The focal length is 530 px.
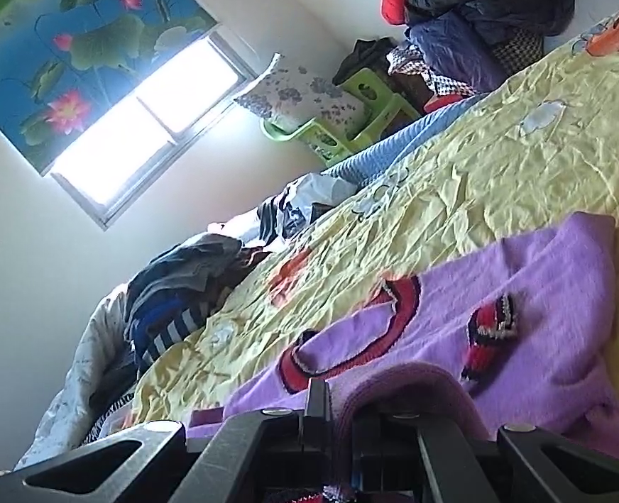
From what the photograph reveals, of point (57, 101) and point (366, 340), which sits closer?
point (366, 340)

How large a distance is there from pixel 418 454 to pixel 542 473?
0.02m

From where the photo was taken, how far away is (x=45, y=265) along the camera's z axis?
2.20 metres

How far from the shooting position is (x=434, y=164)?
703 millimetres

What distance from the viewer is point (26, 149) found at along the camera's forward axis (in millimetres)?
2202

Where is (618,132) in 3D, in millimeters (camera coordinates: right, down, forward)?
(264, -104, 391)

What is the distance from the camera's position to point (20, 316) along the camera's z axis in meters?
2.12

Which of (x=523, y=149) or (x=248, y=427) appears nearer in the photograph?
(x=248, y=427)

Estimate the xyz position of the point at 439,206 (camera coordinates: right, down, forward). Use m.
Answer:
(0.145, -0.051, 0.581)

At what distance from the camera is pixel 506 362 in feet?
0.95

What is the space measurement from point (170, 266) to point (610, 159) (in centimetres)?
83.2

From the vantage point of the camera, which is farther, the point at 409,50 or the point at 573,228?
the point at 409,50

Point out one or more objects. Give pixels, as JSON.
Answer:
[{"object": "window", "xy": [148, 124]}]

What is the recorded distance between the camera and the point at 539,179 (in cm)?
45.0

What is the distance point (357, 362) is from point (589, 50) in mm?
478

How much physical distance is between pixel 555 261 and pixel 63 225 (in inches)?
91.85

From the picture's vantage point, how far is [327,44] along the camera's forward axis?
2.93m

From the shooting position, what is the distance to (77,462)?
0.238 ft
